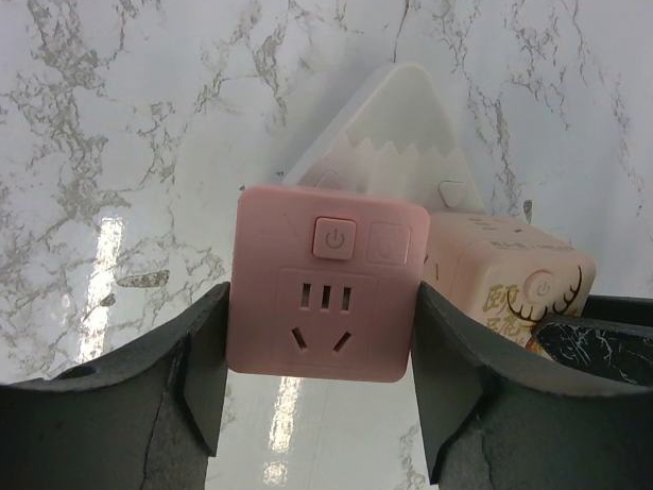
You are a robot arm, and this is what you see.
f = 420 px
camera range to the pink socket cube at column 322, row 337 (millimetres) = 129
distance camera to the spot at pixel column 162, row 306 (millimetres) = 225
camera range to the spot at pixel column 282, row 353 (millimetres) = 129
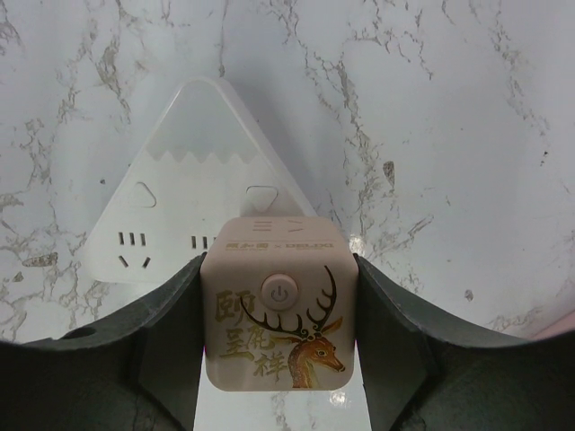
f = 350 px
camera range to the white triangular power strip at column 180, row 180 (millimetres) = 184
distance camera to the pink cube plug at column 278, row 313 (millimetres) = 121
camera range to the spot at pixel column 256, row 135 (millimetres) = 178
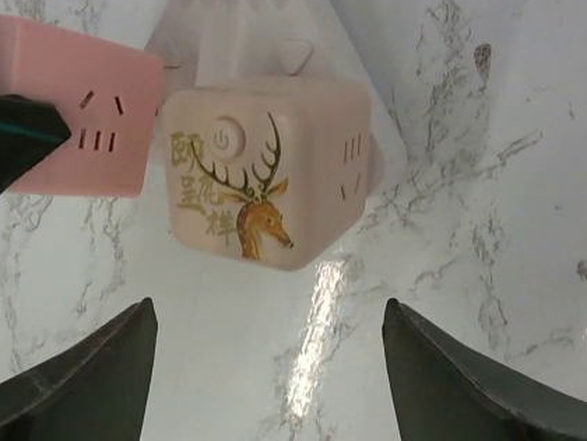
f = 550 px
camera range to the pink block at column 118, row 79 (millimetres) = 205
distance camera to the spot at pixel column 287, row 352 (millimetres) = 275
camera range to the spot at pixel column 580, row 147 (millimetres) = 218
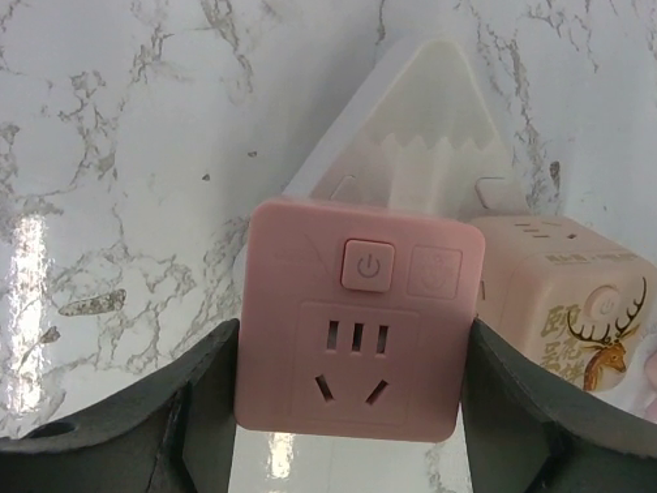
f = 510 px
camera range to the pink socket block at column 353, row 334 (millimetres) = 127
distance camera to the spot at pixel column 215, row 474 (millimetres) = 110
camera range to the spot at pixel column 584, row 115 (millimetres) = 277
